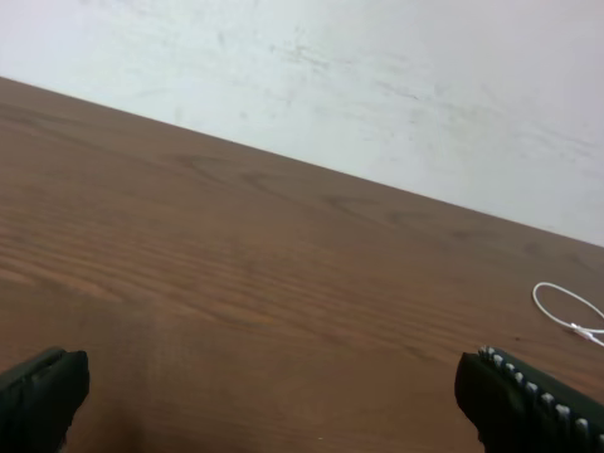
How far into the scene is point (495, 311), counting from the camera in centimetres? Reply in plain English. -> About 46.7 cm.
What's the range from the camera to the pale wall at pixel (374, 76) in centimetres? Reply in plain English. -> Roughly 56.2 cm.
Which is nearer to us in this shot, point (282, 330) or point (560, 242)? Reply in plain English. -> Looks like point (282, 330).
